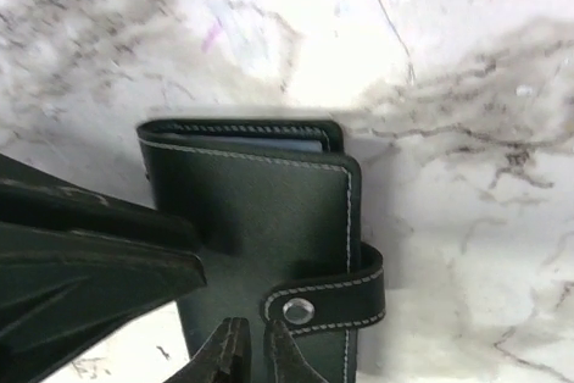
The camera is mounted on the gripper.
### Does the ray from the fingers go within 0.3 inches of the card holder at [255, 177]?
No.

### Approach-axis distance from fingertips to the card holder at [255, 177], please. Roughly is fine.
4 centimeters.

